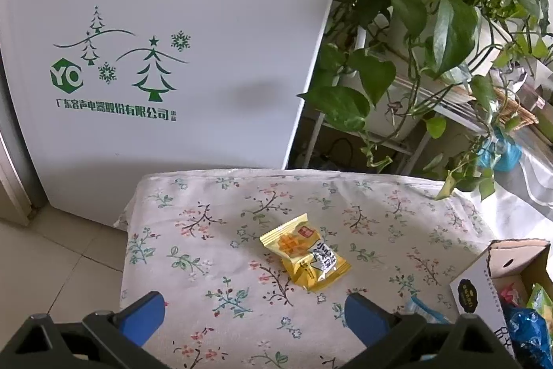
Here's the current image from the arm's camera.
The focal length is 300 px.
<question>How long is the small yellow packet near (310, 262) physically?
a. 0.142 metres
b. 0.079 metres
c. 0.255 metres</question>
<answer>b. 0.079 metres</answer>
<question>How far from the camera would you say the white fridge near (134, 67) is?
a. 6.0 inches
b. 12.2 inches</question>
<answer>b. 12.2 inches</answer>
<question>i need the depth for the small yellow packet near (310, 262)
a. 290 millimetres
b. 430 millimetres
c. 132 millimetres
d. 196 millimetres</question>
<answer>a. 290 millimetres</answer>
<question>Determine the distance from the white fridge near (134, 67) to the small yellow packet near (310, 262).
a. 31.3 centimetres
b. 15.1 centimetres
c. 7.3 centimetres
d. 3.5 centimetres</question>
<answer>a. 31.3 centimetres</answer>
